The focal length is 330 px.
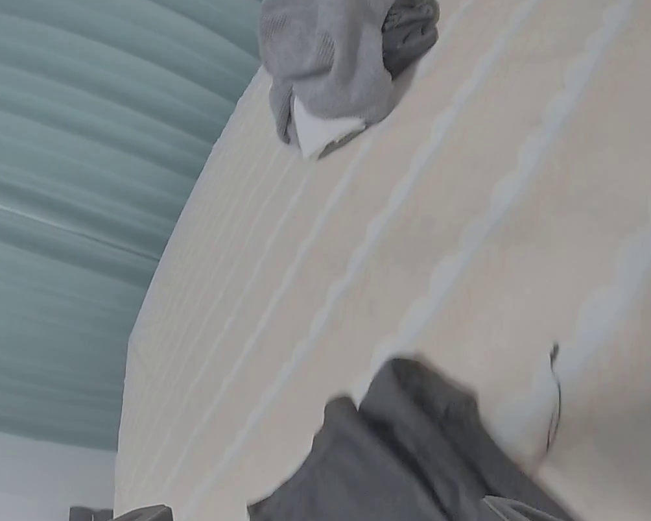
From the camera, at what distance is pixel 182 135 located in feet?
4.31

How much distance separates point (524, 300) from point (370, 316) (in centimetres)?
9.7

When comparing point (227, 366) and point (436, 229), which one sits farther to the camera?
point (227, 366)

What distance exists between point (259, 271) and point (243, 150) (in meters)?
0.42

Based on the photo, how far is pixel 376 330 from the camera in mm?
202

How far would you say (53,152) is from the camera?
113.9cm

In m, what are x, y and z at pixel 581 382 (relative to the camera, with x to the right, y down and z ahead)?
(0.101, 0.042, 0.106)

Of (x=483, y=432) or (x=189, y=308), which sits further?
(x=189, y=308)

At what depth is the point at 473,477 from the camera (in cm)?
11.0

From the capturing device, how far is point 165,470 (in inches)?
17.13

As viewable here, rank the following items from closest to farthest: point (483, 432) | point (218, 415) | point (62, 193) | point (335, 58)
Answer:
point (483, 432), point (335, 58), point (218, 415), point (62, 193)

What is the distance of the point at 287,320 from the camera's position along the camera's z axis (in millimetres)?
289

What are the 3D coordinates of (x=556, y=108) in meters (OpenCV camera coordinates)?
(0.125, -0.090, 0.162)

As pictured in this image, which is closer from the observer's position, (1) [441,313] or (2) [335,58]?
(1) [441,313]

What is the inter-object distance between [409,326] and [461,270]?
0.04 meters

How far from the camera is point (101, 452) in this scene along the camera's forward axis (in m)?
1.90

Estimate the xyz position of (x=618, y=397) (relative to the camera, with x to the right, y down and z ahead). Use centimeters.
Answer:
(10.9, 4.4, 9.3)

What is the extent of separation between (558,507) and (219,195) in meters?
0.78

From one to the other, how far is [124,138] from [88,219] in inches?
15.35

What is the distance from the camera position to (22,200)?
1151mm

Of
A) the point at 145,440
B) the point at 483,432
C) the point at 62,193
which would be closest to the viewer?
the point at 483,432

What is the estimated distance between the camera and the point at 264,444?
24.4 cm

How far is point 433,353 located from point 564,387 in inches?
2.66
